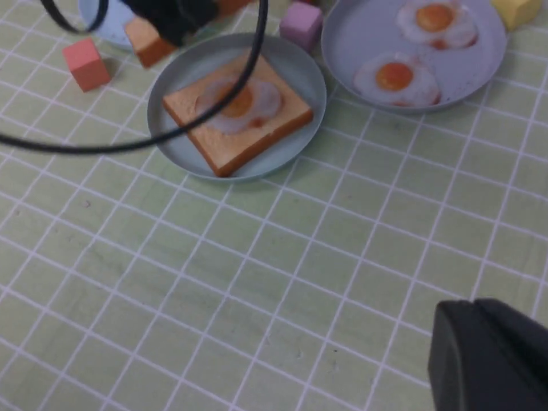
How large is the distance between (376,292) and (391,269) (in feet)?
0.08

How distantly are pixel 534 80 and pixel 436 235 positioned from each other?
0.20 meters

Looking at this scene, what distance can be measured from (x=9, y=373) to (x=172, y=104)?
0.30 meters

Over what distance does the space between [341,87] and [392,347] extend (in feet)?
0.91

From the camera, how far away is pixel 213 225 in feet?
1.62

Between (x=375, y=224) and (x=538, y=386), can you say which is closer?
(x=538, y=386)

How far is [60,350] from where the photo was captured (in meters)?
0.45

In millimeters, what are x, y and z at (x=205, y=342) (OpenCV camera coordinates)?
(-59, 117, 440)

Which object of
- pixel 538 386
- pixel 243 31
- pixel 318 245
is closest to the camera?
pixel 538 386

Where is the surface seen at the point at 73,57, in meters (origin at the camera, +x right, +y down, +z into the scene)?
(-0.219, -0.161, 0.567)

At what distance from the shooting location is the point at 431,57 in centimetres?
55.6

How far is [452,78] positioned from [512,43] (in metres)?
0.08

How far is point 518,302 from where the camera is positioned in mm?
431

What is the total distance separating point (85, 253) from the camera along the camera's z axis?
19.41 inches

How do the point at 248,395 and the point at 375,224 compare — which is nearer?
the point at 248,395

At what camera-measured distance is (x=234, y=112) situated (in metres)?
0.52

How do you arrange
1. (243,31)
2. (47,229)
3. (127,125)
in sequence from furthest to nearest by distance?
(243,31)
(127,125)
(47,229)

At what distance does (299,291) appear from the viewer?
0.45 meters

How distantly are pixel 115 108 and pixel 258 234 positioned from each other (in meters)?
0.23

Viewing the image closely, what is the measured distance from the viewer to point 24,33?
648 millimetres

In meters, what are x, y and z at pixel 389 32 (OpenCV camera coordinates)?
(0.126, -0.191, 0.579)

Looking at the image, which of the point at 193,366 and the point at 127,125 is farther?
the point at 127,125

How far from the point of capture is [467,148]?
505mm
